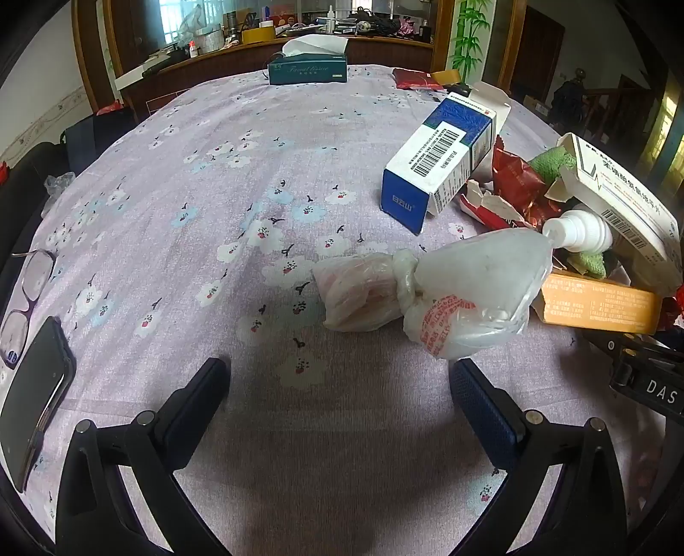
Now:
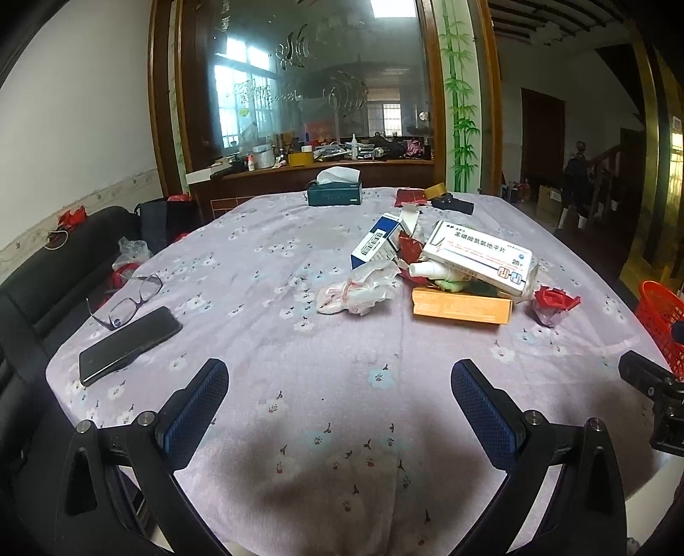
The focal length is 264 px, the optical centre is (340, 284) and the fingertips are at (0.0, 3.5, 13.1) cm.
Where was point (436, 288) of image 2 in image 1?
[566, 268]
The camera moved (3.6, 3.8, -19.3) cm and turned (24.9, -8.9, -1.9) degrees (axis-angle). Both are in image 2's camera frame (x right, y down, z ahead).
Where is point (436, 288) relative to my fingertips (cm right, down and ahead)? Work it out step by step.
In image 1: (566, 268)
Lens distortion: too large to triangulate
Depth ≈ 27.7 cm
Right of the camera ≈ 10.5 cm
Down from the camera ≈ 0.4 cm
Offset = (right, down, depth) − fingertips = (10.5, 0.4, 27.7) − (0.0, 3.5, 13.1) = (10.5, -3.1, 14.6) cm
Would closing now pinch that exact spot? no
